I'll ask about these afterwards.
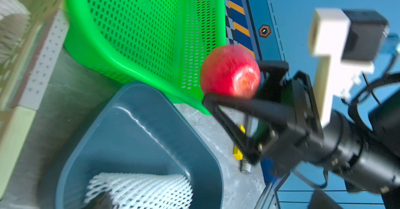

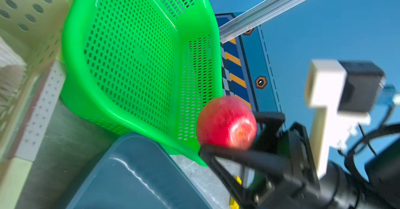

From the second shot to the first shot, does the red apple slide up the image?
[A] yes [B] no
A
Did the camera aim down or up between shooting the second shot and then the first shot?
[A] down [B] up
A
